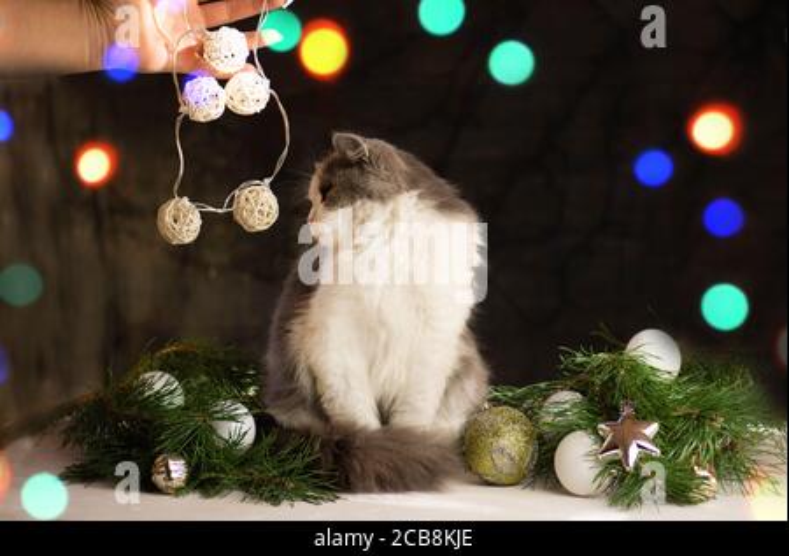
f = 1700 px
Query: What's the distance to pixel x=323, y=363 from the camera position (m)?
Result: 1.78 meters
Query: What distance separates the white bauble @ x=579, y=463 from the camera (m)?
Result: 1.70 meters
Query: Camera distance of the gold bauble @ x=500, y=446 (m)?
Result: 1.74 meters
